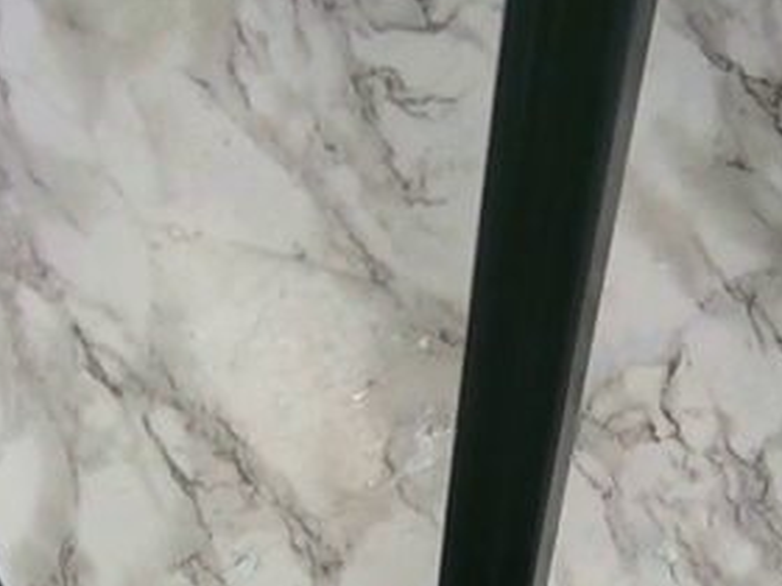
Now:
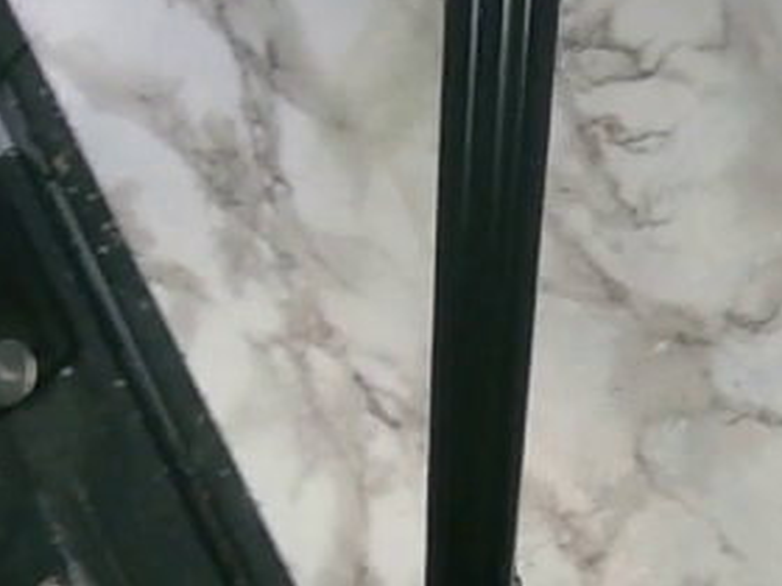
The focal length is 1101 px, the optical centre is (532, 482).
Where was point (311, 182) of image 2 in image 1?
[33, 87]
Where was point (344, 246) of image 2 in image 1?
[69, 172]
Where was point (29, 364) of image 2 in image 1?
out of view
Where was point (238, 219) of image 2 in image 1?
out of view
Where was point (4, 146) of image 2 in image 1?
out of view
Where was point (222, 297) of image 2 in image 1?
out of view
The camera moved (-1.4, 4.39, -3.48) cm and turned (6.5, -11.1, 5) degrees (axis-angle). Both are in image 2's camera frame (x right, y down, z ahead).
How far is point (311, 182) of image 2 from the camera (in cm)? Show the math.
Match in image 1: (33, 87)
Lens distortion: small
Without the rotation = (33, 87) rotated by (-6.5, 11.1, -5) degrees = (259, 275)
Parallax in y = 275 - 182 = 93 px
Pixels from centre = 275 - 482 = -207 px
Depth = (focal length * move down - pixels from centre * move ahead) / parallax = (1101 * 4.39 - (-207) * (-3.48)) / 93 = (4833.39 - 720.36) / 93 = 4113.03 / 93 = 44.2 cm
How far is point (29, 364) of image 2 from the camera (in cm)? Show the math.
Match in image 1: out of view, so can't triangulate
Depth by eye ~ 49.4 cm
